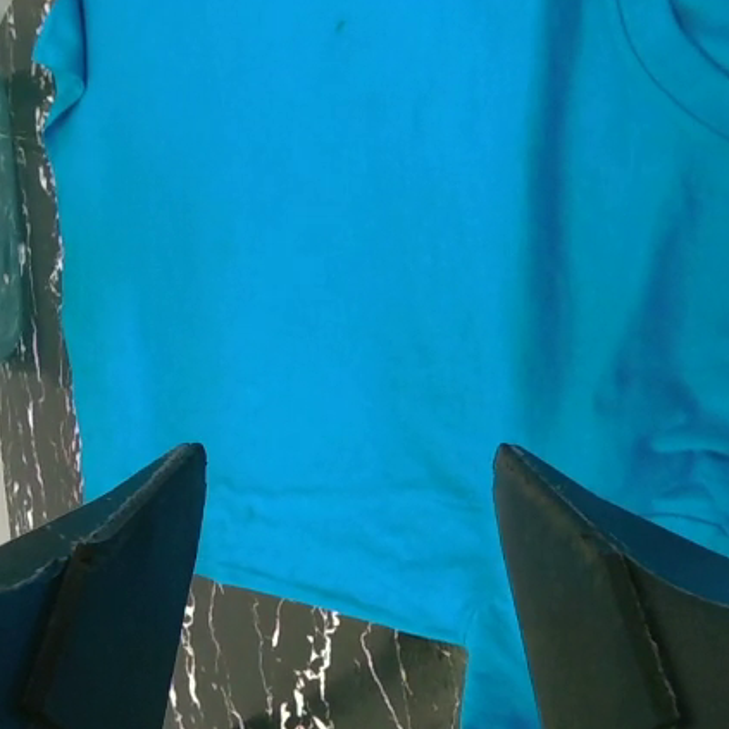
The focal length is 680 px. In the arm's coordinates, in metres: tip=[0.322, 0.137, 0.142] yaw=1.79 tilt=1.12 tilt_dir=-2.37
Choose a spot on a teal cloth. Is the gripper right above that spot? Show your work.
Teal cloth: at (407, 212)
Where the gripper would land: (613, 428)
Gap right in the picture ≈ -0.092 m
Gap up in the picture ≈ 0.090 m
Picture right, in the arm's axes = (cos(yaw), sin(yaw)) = (cos(1.79), sin(1.79)) = (-0.217, 0.976)
Picture up, in the arm's axes = (-sin(yaw), cos(yaw)) = (-0.976, -0.217)
Move = gap right * picture right + gap up * picture up = -0.092 * (-0.217, 0.976) + 0.090 * (-0.976, -0.217) = (-0.068, -0.109) m
New position = tip + move = (0.322, 0.137) + (-0.068, -0.109) = (0.254, 0.028) m
Length of the move = sqrt((-0.068)^2 + (-0.109)^2) = 0.128 m
Lined up (within 0.02 m)? 0.128 >= 0.02, so no
